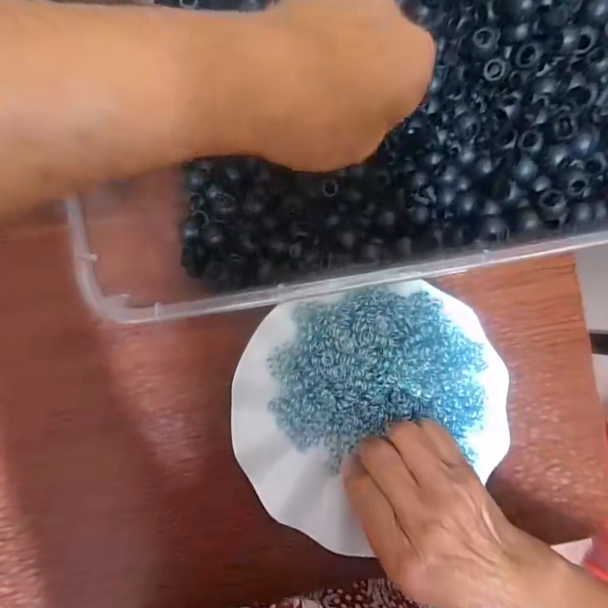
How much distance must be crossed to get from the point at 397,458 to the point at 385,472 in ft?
0.035

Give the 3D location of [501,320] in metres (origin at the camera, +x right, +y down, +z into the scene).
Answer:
(0.153, 0.013, 0.304)

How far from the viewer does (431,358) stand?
10.09 inches

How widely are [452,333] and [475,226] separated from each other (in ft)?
0.246

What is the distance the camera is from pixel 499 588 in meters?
0.207

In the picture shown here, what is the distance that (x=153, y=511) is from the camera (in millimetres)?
275

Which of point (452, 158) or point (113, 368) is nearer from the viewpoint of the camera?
point (452, 158)

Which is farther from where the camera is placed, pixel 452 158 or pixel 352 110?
pixel 452 158

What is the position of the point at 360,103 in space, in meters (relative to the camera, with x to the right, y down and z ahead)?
(0.020, -0.072, 0.141)

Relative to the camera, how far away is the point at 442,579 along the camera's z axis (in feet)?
0.652

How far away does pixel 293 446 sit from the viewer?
274 mm

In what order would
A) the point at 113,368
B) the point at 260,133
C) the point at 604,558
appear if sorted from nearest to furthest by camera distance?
1. the point at 260,133
2. the point at 113,368
3. the point at 604,558

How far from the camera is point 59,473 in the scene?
0.279 meters

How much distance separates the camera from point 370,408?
266mm

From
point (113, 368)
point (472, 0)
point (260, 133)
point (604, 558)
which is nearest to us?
point (260, 133)

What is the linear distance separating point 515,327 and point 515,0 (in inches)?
8.26

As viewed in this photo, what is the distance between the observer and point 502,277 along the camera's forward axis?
11.84 inches

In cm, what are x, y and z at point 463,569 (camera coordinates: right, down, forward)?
(8.3, 13.8, 20.4)

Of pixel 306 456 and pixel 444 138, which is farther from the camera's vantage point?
pixel 306 456

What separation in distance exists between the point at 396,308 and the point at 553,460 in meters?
0.174

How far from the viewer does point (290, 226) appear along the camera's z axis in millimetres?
244

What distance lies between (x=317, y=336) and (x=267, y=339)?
0.034 meters

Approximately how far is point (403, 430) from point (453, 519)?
0.165ft
